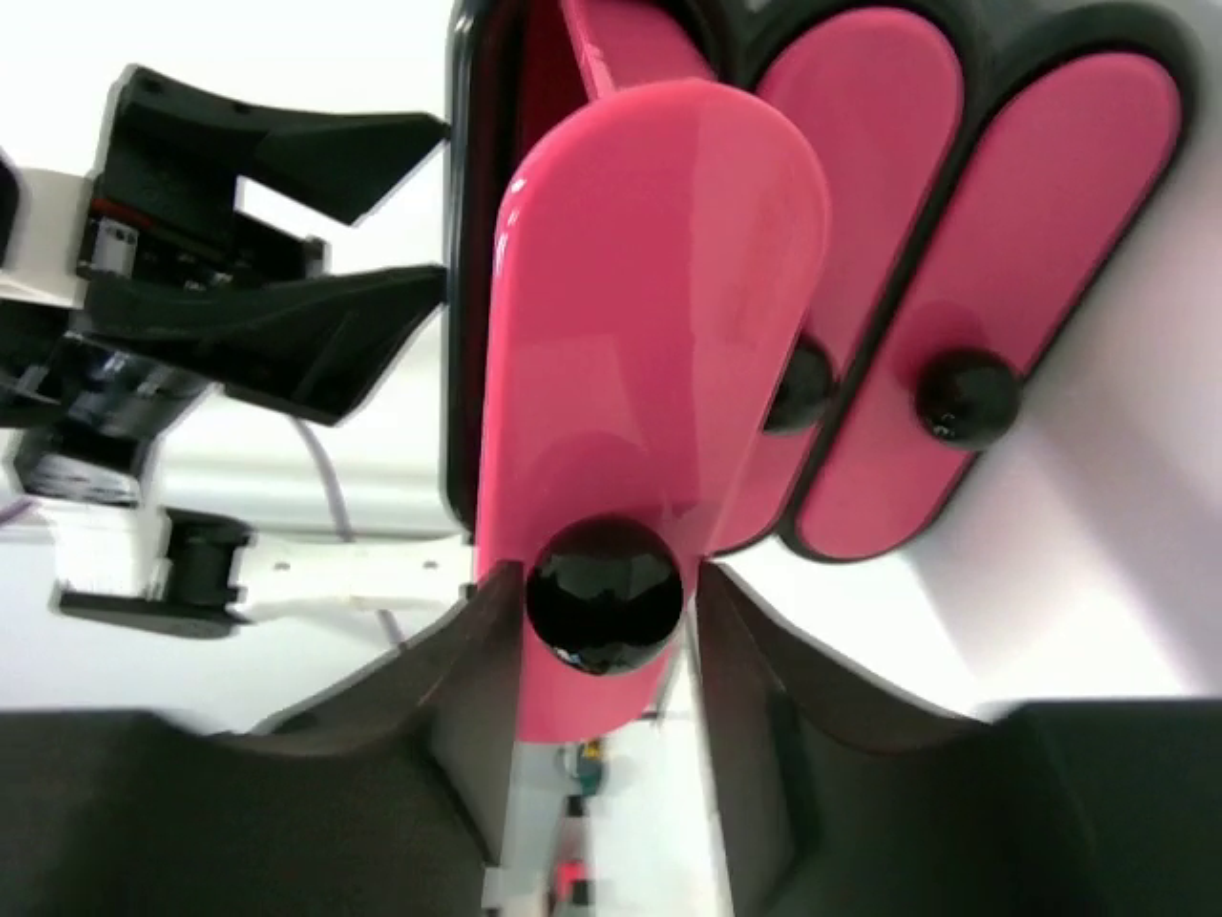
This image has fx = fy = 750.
open gripper how much for the round black knob @ 604,587?
Answer: 29 mm
